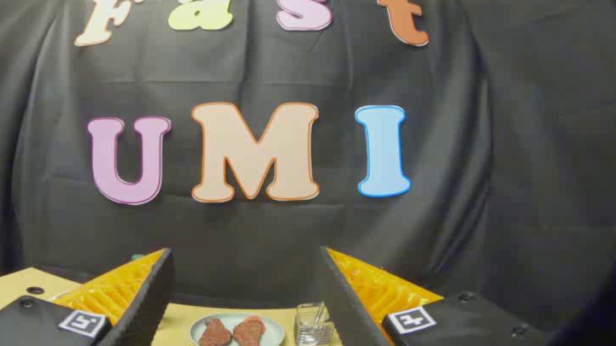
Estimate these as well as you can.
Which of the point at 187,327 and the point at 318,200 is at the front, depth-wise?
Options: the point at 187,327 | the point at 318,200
the point at 187,327
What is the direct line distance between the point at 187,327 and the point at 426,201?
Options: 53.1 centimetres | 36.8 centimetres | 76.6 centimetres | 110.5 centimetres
76.6 centimetres
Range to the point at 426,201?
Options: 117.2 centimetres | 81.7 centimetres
81.7 centimetres
